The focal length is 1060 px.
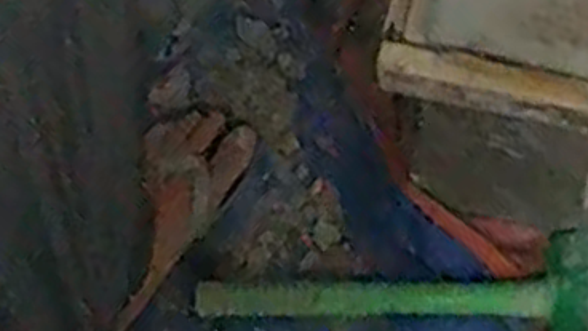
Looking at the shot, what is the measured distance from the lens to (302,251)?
0.933 metres

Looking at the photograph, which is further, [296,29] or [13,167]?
[296,29]

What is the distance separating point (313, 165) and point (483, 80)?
0.409 m

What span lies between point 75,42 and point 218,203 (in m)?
0.386

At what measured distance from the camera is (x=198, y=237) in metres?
0.934

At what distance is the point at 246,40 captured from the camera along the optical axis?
988 mm

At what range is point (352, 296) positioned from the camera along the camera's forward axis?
91.7 centimetres

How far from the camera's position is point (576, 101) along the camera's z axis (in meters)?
0.551

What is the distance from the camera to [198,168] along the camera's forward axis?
93.7 centimetres

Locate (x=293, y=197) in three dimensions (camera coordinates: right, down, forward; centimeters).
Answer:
(-0.1, 2.9, 94.9)

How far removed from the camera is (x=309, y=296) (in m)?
0.923

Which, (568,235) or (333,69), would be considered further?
(333,69)

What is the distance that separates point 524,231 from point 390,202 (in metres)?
0.119

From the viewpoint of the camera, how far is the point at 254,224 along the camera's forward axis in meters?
0.943

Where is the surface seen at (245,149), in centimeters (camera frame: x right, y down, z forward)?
(-4.3, -1.4, 93.6)

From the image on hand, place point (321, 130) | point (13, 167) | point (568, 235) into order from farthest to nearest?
point (321, 130) > point (568, 235) > point (13, 167)

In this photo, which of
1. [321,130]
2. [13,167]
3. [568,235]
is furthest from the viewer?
[321,130]

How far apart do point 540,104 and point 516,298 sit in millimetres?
353

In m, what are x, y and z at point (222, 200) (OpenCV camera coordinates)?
(-0.062, 0.031, 0.933)

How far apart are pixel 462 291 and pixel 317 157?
177 mm

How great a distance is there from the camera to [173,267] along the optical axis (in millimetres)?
931

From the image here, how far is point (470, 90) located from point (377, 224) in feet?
1.231
